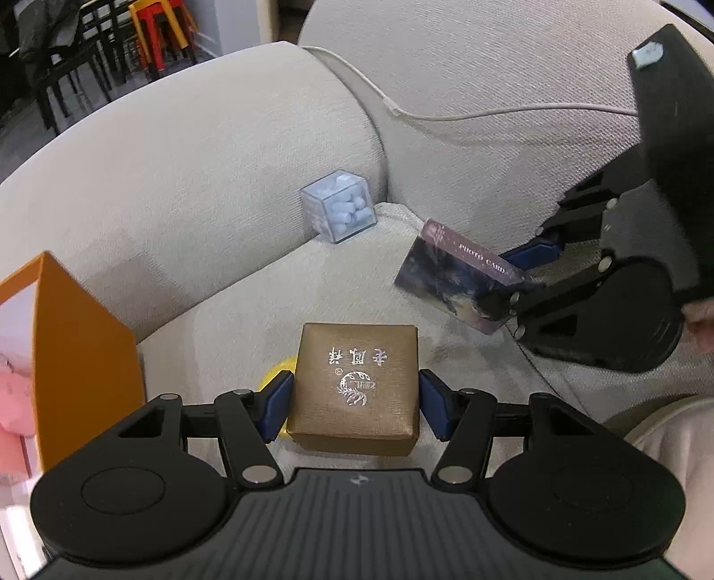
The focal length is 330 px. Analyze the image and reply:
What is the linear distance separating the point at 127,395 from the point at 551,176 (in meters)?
0.32

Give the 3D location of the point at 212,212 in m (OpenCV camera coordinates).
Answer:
(-0.124, -0.074, 0.251)

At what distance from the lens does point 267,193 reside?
10.50 inches

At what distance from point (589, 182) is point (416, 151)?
16.8 cm

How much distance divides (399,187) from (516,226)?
0.13 meters

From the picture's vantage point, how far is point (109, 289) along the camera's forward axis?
0.22m

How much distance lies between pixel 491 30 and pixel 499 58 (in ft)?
0.08

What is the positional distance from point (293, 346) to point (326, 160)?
0.17 m

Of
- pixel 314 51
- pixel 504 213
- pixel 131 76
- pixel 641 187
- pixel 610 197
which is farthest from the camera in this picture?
pixel 131 76

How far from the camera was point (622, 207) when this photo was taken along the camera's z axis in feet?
0.33

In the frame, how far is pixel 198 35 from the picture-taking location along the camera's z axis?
121.1cm

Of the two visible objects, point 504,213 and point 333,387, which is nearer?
point 333,387

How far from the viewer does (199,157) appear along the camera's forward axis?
0.24 metres

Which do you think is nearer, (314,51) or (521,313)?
(521,313)

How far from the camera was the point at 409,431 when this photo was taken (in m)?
0.12

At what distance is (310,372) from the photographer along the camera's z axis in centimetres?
13.2

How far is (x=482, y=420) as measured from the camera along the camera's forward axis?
0.274ft

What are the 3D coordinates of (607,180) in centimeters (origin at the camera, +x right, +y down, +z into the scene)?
(11.1, -5.5, 11.5)

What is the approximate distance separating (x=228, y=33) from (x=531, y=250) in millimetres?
1607

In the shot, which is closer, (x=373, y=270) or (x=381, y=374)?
(x=381, y=374)

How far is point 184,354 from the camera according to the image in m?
0.23

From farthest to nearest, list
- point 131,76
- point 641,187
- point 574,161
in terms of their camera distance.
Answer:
point 131,76 → point 574,161 → point 641,187

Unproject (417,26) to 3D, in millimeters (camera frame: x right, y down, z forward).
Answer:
(45, -227, 205)
